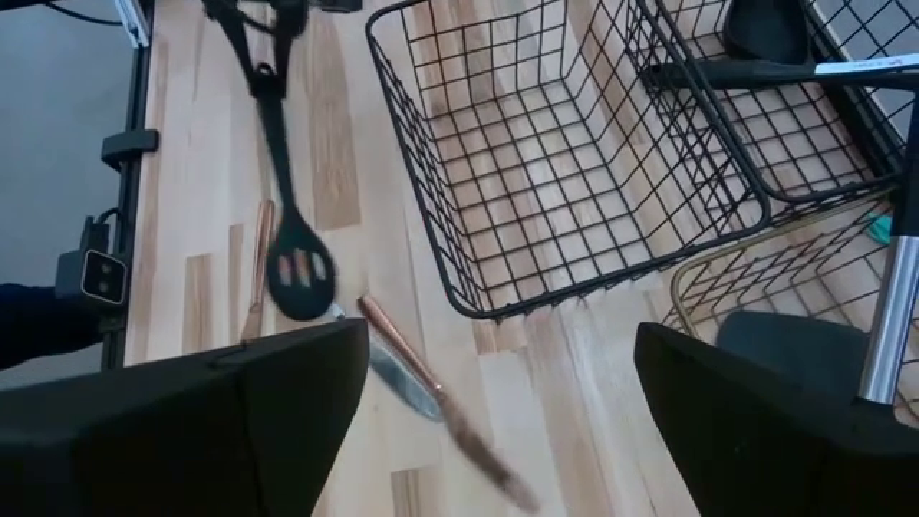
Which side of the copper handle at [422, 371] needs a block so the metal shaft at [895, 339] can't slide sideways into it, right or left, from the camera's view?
right

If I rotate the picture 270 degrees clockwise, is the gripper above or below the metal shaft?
below

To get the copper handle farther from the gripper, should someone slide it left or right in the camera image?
left

